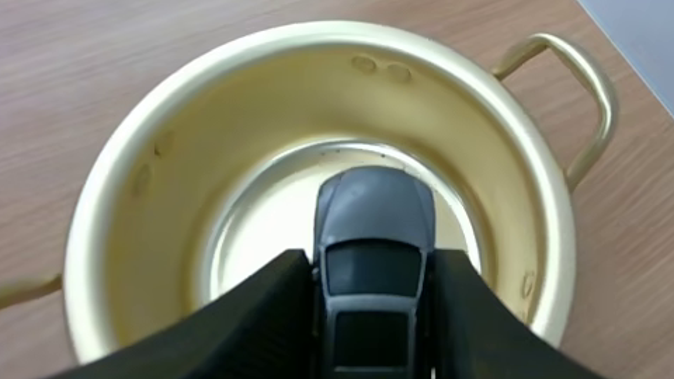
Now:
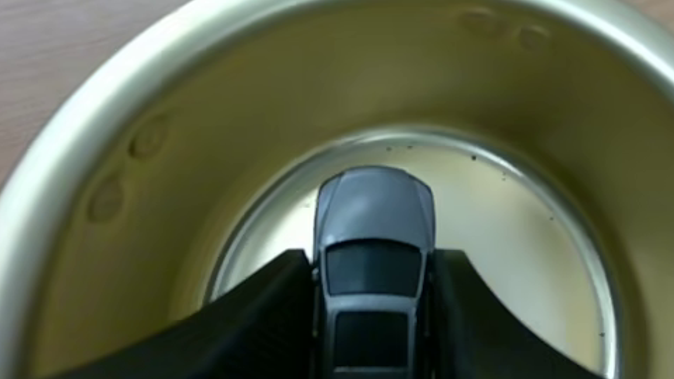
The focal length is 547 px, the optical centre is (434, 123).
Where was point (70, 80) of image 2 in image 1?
[112, 121]
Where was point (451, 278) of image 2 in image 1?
on the gripper
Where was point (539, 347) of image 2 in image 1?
on the gripper
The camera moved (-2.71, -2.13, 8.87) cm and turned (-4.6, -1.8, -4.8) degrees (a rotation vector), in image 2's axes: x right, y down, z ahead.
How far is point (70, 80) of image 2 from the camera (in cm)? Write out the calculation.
In image 1: (112, 121)
Lens distortion: small
With the camera's turn undone = (112, 121) rotated by (4.6, 1.8, 4.8) degrees = (136, 51)
Shift in x = 136 - 70 = 66 px
Pixels from centre = 136 - 434 = -298 px
Depth = (focal length × move right - pixels from centre × move ahead) / shift = (547 × (-2.71) - (-298) × 8.87) / 66 = (-1482.37 - (-2643.26)) / 66 = 1160.89 / 66 = 17.6 cm
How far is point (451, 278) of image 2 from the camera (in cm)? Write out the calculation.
In image 1: it moves with the camera, so can't triangulate
Depth by eye ≈ 9.7 cm
